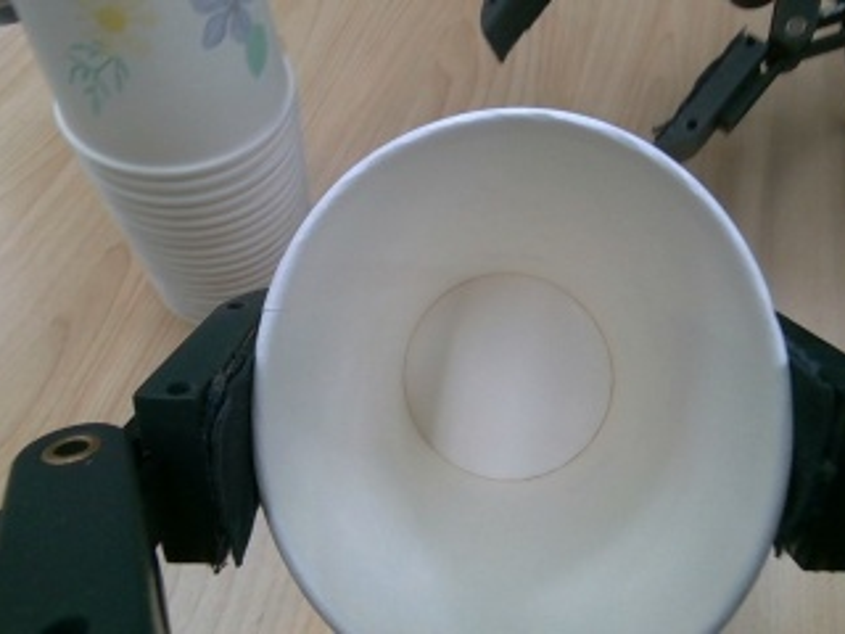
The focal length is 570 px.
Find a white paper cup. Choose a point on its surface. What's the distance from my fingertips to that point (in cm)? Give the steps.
Where the fingertips would meet: pixel (479, 350), depth ≈ 11.2 cm
White paper cup: pixel (521, 384), depth ≈ 10.8 cm
Forward = object depth - fingertip depth = 10.8 - 11.2 = -0.4 cm
Right of the fingertips ≈ 0.8 cm
Down from the fingertips ≈ 0.6 cm
Total distance = sqrt(forward^2 + right^2 + down^2) = sqrt((-0.4)^2 + 0.8^2 + 0.6^2) = 1.1 cm
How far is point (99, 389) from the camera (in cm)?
22.6
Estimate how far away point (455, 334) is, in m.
0.109
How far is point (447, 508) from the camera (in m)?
0.097
